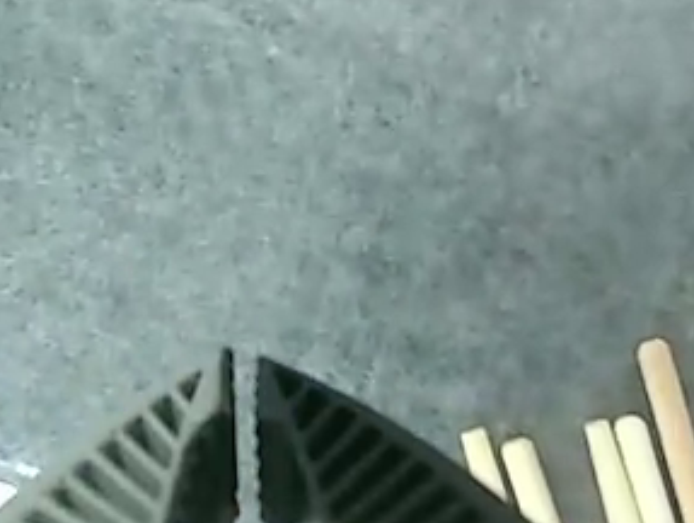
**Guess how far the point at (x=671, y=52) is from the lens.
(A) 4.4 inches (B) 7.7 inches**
(B)

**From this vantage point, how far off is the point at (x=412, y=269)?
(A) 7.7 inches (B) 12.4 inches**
(A)

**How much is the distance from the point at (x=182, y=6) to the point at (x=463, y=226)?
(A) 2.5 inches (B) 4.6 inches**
(A)

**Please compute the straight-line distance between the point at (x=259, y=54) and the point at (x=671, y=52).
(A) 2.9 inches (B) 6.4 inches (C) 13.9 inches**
(A)

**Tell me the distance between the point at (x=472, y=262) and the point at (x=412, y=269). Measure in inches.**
0.4 inches

